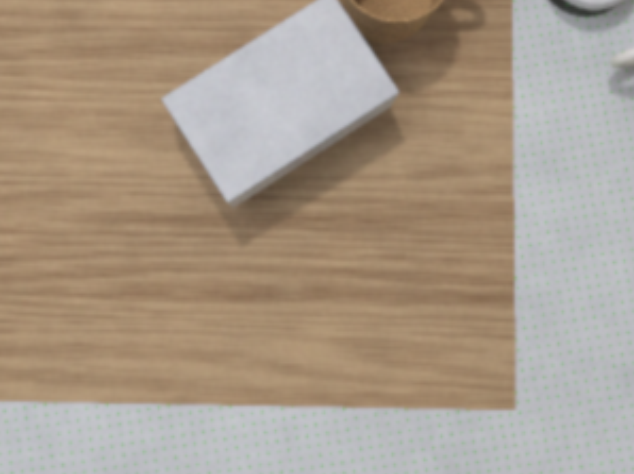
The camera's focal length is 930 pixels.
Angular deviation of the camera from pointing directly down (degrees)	2 deg
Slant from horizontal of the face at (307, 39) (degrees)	0 deg
